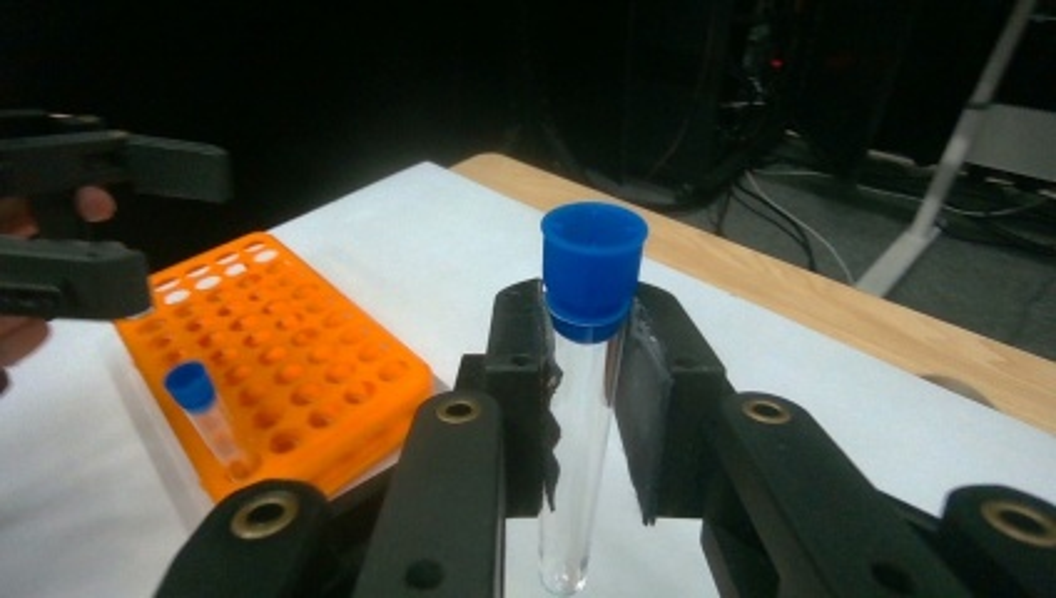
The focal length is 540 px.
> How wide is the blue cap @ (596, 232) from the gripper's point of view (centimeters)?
1.3 centimeters.
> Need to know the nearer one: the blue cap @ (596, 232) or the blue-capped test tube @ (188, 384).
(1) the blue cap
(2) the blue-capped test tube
(1) the blue cap
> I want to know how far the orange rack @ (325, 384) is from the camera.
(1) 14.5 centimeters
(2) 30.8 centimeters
(2) 30.8 centimeters
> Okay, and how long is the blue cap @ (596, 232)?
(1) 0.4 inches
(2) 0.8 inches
(2) 0.8 inches
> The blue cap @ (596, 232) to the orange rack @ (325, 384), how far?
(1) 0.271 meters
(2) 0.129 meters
(1) 0.271 meters
